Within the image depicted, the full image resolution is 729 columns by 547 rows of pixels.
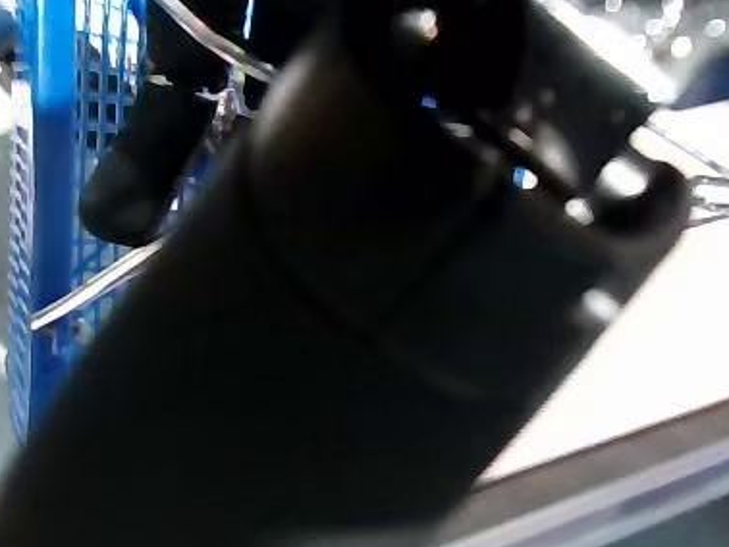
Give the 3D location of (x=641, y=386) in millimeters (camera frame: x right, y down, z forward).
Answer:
(369, 151, 765)

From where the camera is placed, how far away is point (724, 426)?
2.496 ft

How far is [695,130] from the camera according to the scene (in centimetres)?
68.6

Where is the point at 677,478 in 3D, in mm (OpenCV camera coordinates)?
(358, 235, 658)

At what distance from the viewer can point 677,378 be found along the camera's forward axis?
0.784 m

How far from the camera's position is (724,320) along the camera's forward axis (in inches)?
30.97

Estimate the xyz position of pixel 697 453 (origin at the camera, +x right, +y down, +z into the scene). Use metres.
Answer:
(0.401, 0.218, 0.691)

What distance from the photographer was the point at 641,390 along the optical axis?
766 millimetres

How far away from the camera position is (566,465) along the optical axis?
72.4 cm

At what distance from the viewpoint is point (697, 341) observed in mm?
779

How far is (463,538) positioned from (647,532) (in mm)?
198

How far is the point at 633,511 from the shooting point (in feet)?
2.050

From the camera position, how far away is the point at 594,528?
61.1cm
